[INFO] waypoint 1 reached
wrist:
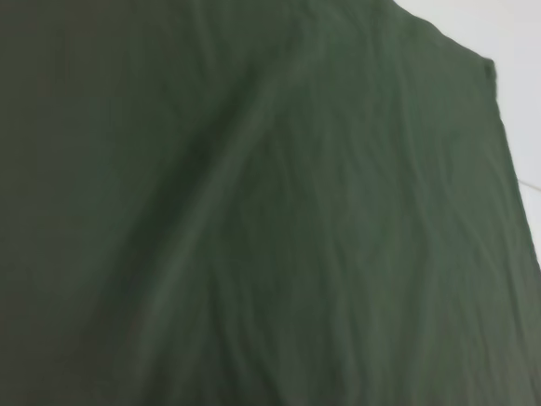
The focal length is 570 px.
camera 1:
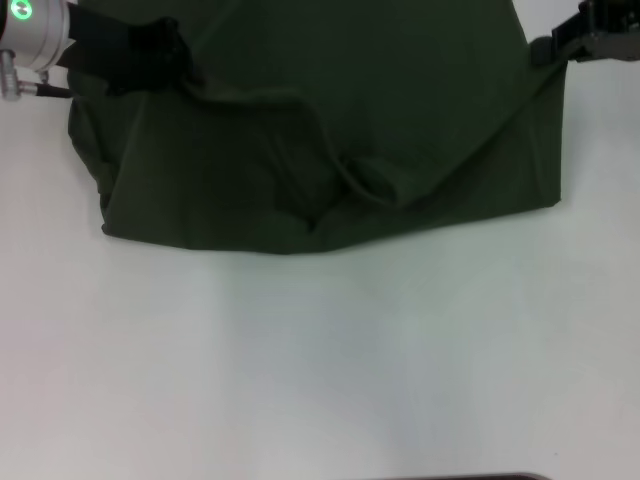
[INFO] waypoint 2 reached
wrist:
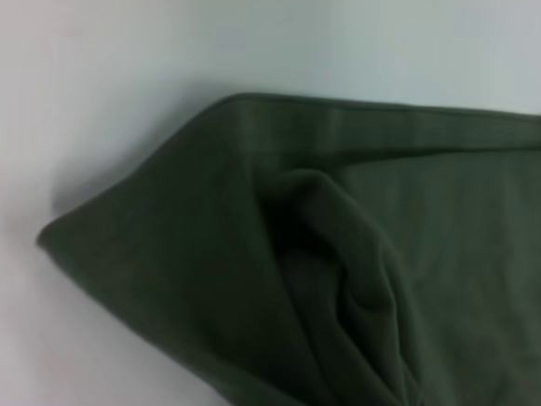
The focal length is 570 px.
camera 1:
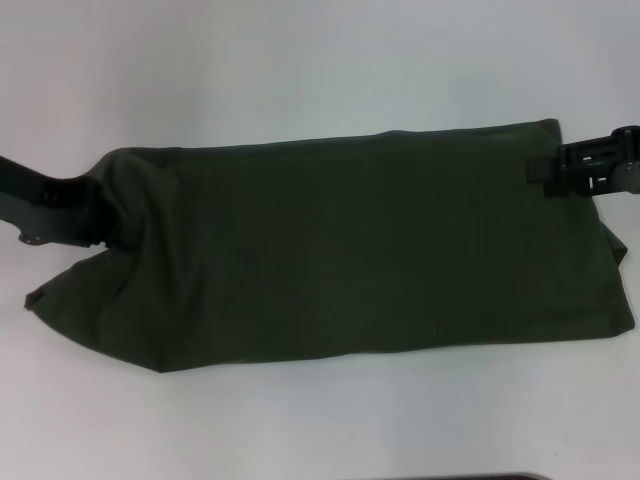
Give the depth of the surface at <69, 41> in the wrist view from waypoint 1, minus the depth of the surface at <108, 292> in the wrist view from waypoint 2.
8.1cm
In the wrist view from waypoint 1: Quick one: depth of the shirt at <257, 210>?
About 30.9cm
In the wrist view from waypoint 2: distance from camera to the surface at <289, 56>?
About 23.9cm
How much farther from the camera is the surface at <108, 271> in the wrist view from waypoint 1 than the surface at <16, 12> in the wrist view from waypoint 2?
5.8cm
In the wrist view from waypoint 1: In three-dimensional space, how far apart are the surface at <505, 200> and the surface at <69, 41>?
About 38.4cm
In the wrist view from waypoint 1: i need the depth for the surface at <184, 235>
About 27.4cm
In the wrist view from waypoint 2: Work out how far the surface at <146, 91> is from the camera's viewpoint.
About 19.7cm
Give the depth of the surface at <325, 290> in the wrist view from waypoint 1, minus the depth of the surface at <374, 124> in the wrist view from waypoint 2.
5.1cm
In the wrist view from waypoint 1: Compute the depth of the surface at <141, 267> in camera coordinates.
About 24.9cm
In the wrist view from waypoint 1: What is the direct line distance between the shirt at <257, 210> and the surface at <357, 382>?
About 10.8cm
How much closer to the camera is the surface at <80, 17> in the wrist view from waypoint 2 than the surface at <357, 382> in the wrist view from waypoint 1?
12.5cm
